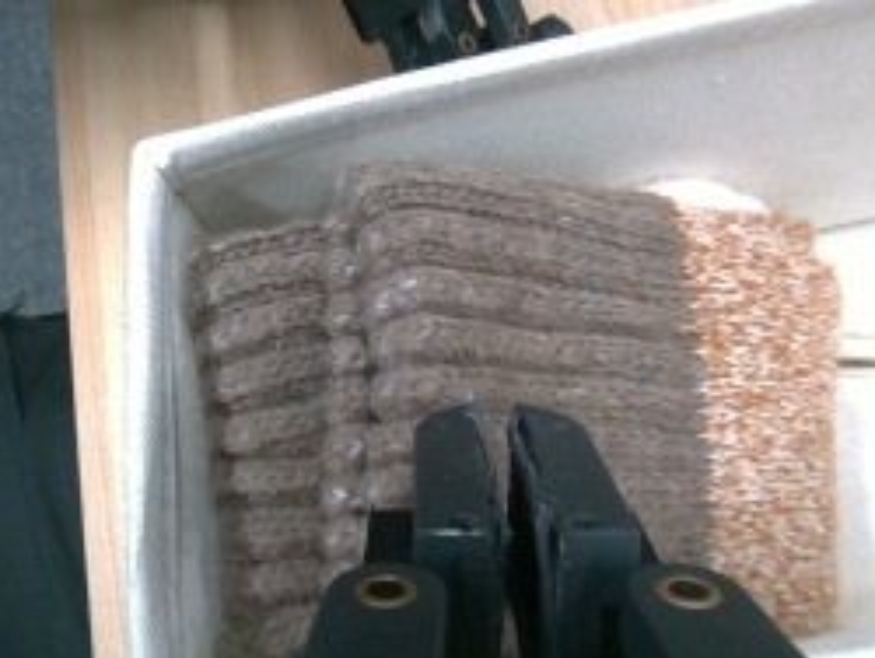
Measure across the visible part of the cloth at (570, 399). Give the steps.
Actual size ~ 12.6 cm
Endpoints: (210, 429), (831, 379)
Apparent size = sqrt((831 - 210)**2 + (429 - 379)**2) = 623 px
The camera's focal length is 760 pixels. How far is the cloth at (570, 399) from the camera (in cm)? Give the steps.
Depth = focal length * actual size / apparent size = 760 * 12.6 / 623 = 15.4 cm
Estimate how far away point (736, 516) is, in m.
0.154
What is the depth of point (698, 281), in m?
0.155
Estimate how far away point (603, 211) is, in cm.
14.9
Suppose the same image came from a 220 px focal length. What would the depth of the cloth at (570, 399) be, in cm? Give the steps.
Depth = focal length * actual size / apparent size = 220 * 12.6 / 623 = 4.4 cm
